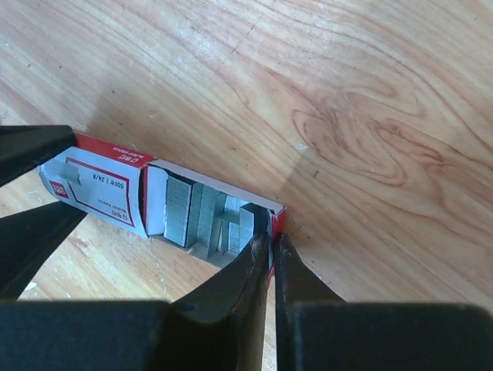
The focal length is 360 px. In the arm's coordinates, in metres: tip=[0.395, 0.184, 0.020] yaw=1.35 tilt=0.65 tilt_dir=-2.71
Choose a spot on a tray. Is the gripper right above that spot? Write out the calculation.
Tray: pixel (213, 184)
Where the gripper would land: (276, 237)
Gap right in the picture ~ -0.027 m
Gap up in the picture ~ 0.022 m
Picture right, in the arm's axes = (cos(yaw), sin(yaw)) = (cos(1.35), sin(1.35)) = (0.219, 0.976)
Picture up, in the arm's axes = (-sin(yaw), cos(yaw)) = (-0.976, 0.219)
Move = gap right * picture right + gap up * picture up = -0.027 * (0.219, 0.976) + 0.022 * (-0.976, 0.219) = (-0.027, -0.022) m
Goal = tip + move = (0.395, 0.184) + (-0.027, -0.022) = (0.368, 0.162) m
Length of the move = sqrt((-0.027)**2 + (-0.022)**2) = 0.035 m
Lined up (within 0.02 m)? 0.035 >= 0.02, so no
